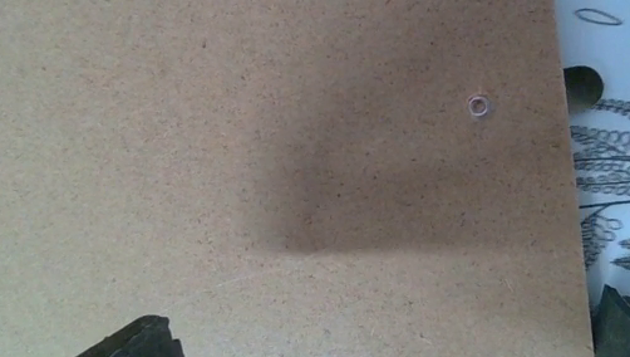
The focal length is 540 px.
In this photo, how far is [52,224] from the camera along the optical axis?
143 mm

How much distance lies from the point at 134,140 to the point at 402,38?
0.215 ft

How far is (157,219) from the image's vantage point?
0.424 feet

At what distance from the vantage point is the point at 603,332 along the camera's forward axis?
9.2cm

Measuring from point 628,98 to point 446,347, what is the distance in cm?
5.9

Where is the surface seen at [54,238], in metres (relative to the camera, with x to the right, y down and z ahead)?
(-0.065, 0.015, 0.144)

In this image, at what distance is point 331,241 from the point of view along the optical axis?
0.369ft

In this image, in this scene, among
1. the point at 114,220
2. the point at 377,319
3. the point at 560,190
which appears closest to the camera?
the point at 560,190

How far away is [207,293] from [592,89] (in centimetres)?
9.3

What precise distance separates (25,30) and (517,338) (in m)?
0.127

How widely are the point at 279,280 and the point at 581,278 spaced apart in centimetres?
6.2

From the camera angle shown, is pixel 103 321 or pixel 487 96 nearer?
pixel 487 96

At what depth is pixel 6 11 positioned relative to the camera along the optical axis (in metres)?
0.130

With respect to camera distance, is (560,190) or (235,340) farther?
(235,340)

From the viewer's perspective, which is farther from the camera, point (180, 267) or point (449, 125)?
point (180, 267)

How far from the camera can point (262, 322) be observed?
0.409 feet

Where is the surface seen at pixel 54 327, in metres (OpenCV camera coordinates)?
(-0.068, 0.039, 0.153)

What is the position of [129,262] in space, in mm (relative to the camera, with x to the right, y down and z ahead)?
(-44, 20, 136)

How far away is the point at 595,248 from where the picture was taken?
0.091 meters

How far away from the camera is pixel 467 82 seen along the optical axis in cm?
9.3

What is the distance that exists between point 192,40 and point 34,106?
0.048m

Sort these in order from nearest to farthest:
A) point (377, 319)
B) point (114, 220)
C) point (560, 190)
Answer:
point (560, 190) → point (377, 319) → point (114, 220)

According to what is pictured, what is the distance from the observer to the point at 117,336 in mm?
86
